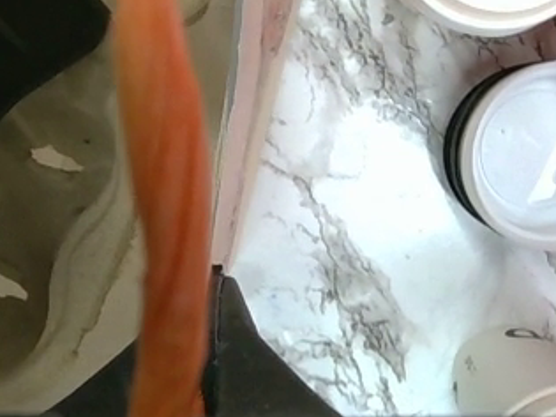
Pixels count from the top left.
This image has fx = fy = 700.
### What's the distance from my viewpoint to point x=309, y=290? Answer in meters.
0.412 meters

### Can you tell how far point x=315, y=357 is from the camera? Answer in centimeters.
41.9 centimeters

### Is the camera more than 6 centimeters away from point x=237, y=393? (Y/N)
Y

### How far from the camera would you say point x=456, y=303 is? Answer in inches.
16.2 inches

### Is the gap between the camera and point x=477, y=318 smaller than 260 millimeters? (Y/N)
N

